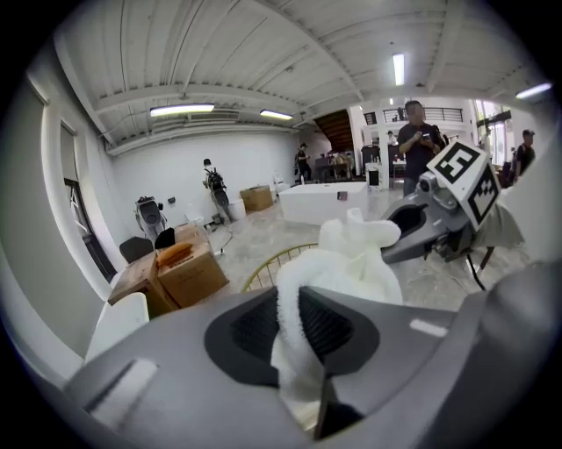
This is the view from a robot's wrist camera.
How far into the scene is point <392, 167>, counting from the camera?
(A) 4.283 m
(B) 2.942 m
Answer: (B) 2.942 m
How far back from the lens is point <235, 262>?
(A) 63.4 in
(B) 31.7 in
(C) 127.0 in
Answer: (A) 63.4 in
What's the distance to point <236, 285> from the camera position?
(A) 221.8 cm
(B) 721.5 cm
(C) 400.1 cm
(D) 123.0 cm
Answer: (D) 123.0 cm
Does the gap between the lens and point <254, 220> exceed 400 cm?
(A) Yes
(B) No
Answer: (B) No
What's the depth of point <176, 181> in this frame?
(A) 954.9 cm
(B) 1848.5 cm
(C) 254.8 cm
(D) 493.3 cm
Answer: (C) 254.8 cm
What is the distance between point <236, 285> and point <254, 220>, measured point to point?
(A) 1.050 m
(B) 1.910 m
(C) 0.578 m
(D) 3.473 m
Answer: (B) 1.910 m
